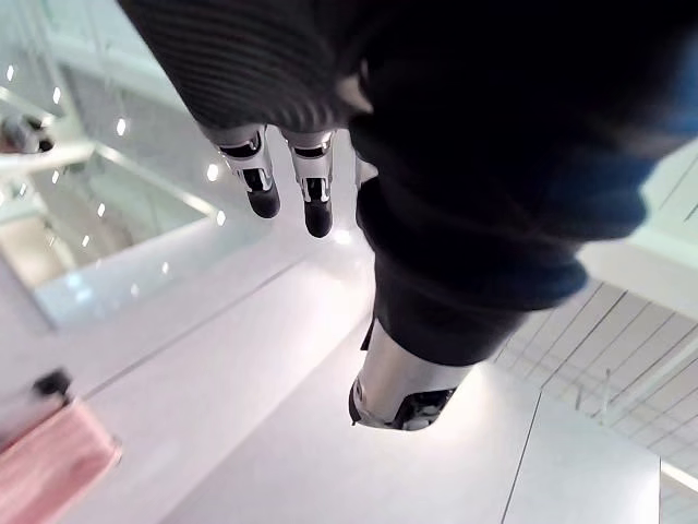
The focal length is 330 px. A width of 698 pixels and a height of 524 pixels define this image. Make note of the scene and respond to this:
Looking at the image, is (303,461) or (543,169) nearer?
(543,169)

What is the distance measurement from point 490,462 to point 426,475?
218mm

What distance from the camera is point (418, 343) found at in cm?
10.9

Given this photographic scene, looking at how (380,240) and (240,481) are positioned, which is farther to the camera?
(240,481)

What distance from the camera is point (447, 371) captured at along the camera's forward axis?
4.83 inches

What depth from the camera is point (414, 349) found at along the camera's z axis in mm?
113

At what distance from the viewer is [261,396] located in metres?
1.20

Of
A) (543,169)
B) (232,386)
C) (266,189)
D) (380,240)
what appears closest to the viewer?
(543,169)

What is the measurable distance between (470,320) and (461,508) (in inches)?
48.06

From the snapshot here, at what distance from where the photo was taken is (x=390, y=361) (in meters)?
0.13

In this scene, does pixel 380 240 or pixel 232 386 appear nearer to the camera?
pixel 380 240

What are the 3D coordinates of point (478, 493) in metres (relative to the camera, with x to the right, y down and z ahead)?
(0.384, 0.703, 1.048)

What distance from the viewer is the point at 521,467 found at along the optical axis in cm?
108.8

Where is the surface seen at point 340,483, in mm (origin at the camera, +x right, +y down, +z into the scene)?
(-55, 686, 1078)

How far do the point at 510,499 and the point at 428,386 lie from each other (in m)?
1.22

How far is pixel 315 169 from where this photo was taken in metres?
0.19

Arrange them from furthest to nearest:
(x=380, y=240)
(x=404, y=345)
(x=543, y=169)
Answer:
(x=404, y=345)
(x=380, y=240)
(x=543, y=169)

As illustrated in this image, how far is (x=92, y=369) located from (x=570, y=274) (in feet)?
3.81

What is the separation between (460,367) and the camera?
0.12 m

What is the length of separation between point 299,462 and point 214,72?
1.25 metres

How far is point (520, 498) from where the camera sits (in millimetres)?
1041

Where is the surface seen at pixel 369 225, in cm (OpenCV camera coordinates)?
(0.3, -1.2, 8.7)

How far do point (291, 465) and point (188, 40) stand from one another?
1.27 metres
